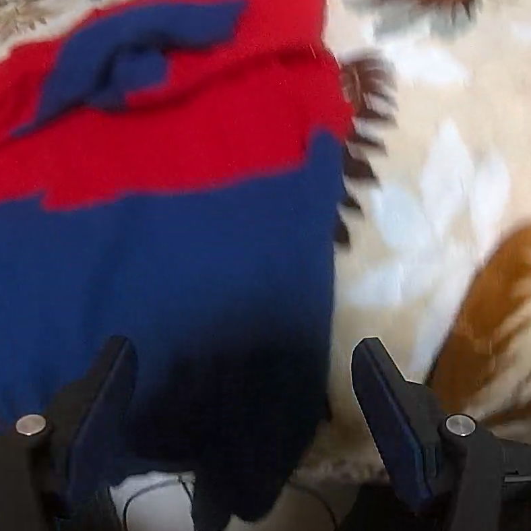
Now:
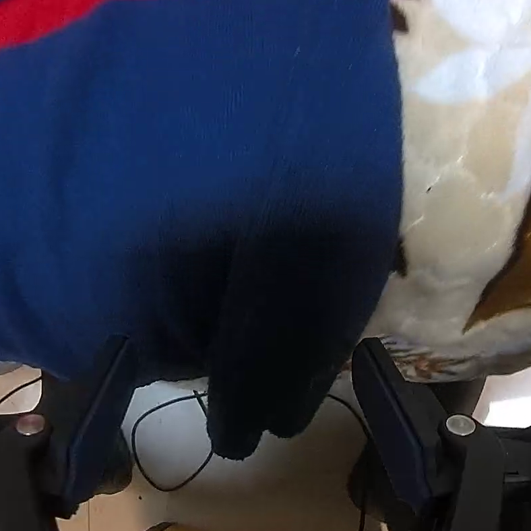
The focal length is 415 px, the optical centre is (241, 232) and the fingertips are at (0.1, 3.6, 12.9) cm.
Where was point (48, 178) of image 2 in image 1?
[82, 332]
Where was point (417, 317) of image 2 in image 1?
[347, 450]
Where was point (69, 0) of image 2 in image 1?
[93, 165]
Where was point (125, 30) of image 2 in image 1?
[141, 220]
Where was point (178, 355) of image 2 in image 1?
[170, 453]
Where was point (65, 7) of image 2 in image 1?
[89, 173]
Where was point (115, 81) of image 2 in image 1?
[134, 268]
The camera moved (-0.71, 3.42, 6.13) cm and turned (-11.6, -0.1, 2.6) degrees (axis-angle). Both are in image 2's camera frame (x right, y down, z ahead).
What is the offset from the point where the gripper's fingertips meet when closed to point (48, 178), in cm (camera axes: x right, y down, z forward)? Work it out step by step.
Same point in image 1: (82, 332)
Lens distortion: too large to triangulate
Depth ~ 14.6 cm
Right of the camera ~ -7.4 cm
Down from the camera ~ -2.0 cm
From the fingertips = (right, down, depth) - fingertips = (-7.4, -2.0, 14.6) - (0.1, 3.6, 12.9) = (-7.5, -5.6, 1.7) cm
Would closing now pinch that exact spot? no
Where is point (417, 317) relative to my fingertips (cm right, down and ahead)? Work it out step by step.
Same point in image 1: (347, 450)
Lens distortion: large, but it mostly cancels out here
Without the rotation = (347, 450) rotated by (11.6, 0.1, -2.6) degrees = (347, 347)
Parallax in x = 347 - 417 = -70 px
Pixels from centre = 347 - 241 = 106 px
Depth = (focal length * move right - pixels from centre * move ahead) / parallax = (415 * (-0.71) - 106 * 6.13) / (-70) = (-294.65 - 649.78) / (-70) = -944.43 / (-70) = 13.5 cm
Right of the camera ~ 6.2 cm
Down from the camera ~ 3.0 cm
From the fingertips = (right, down, depth) - fingertips = (6.2, 3.0, 13.5) - (0.1, 3.6, 12.9) = (6.1, -0.6, 0.6) cm
Would closing now pinch that exact spot? no
